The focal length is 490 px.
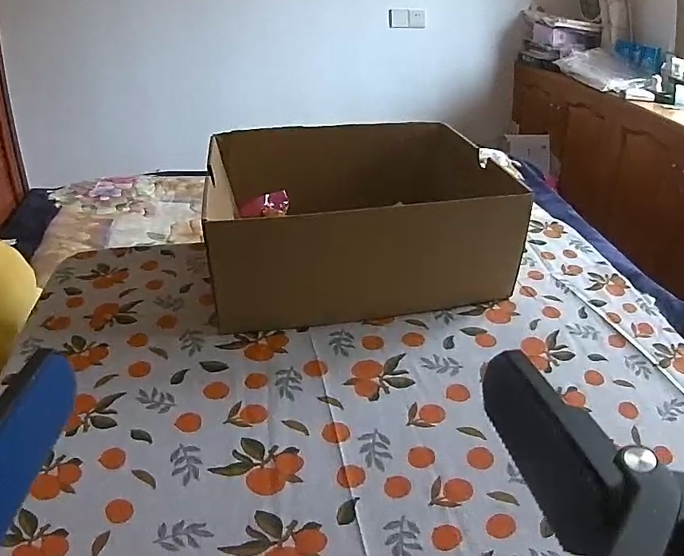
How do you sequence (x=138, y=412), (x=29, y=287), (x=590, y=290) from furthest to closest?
1. (x=29, y=287)
2. (x=590, y=290)
3. (x=138, y=412)

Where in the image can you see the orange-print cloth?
[286,443]

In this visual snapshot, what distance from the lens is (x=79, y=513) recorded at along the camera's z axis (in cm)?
27.2

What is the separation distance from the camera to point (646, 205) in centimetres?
150.3

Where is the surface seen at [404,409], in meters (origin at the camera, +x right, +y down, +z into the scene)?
(0.051, 0.104, 0.378)

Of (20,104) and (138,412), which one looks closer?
(138,412)

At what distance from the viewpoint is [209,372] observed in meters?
0.40

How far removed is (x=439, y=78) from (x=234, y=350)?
2.06m

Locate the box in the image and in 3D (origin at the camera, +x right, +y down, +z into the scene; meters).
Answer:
(365, 244), at (0.020, -0.028, 0.414)

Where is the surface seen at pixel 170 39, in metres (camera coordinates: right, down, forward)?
(-0.717, -1.003, 1.799)

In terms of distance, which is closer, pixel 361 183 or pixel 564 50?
pixel 361 183

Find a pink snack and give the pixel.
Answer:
(266, 204)

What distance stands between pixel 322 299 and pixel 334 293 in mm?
12

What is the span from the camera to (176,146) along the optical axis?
206.6 cm

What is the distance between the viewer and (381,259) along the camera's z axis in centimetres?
42.8

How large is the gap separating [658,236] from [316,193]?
1432 millimetres

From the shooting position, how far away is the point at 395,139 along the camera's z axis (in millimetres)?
605

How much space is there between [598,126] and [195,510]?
1923 mm

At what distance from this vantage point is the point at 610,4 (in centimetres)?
167.5

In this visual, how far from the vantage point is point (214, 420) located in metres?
0.36
